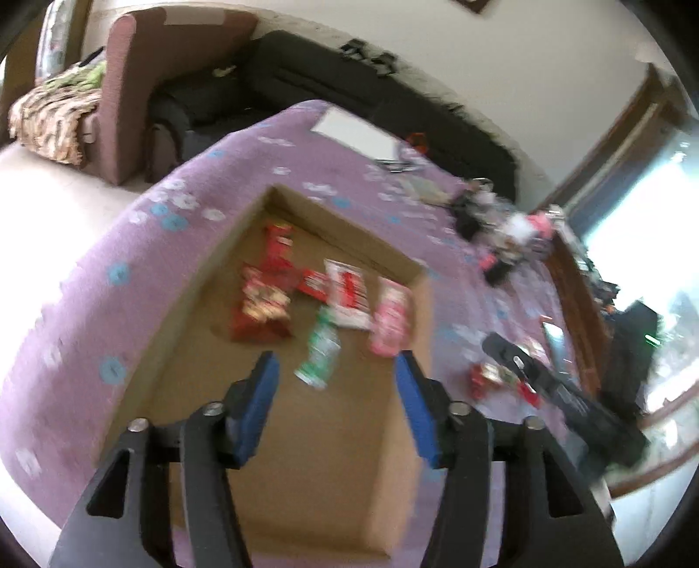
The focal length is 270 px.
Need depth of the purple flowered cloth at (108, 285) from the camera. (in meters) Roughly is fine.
Approximately 0.16 m.
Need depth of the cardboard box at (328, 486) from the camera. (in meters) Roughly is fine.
Approximately 0.16 m.
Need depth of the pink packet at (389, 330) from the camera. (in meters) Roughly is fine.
Approximately 0.26 m.
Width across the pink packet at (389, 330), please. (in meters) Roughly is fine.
Approximately 0.04 m.
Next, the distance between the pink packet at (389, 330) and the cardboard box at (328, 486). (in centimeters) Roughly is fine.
It comes to 15 cm.
